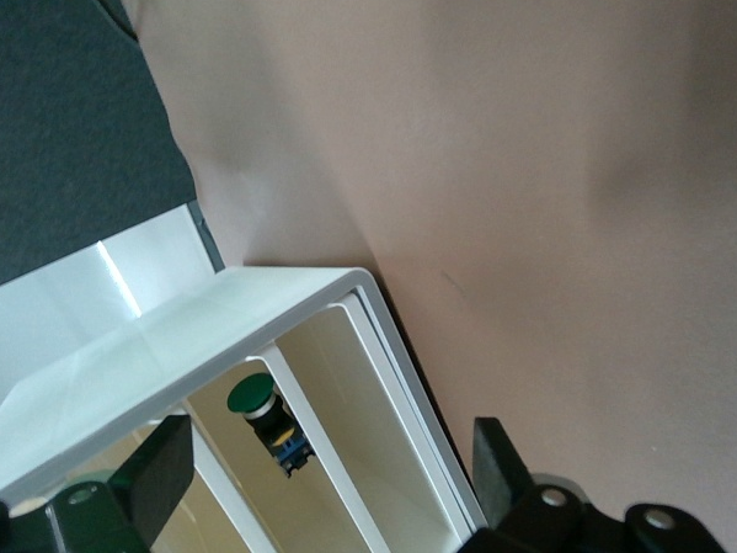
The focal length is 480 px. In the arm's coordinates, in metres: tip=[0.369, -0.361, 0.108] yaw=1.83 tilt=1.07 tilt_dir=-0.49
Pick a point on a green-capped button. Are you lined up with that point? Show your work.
Green-capped button: pixel (262, 411)
Where the gripper would land if lowered vertically: (539, 281)
Gap right in the picture ≈ -0.120 m
Gap up in the picture ≈ -0.168 m
Picture right, in the arm's axes = (cos(yaw), sin(yaw)) = (cos(1.83), sin(1.83)) = (-0.256, 0.967)
Picture up, in the arm's axes = (-sin(yaw), cos(yaw)) = (-0.967, -0.256)
Move = gap right × picture right + gap up × picture up = -0.120 × (-0.256, 0.967) + (-0.168) × (-0.967, -0.256) = (0.193, -0.073) m
Target = tip + move = (0.369, -0.361) + (0.193, -0.073) = (0.562, -0.434) m
Length of the move = √(0.193² + (-0.073)²) = 0.206 m
Lined up (within 0.02 m)? 0.206 ≥ 0.02, so no
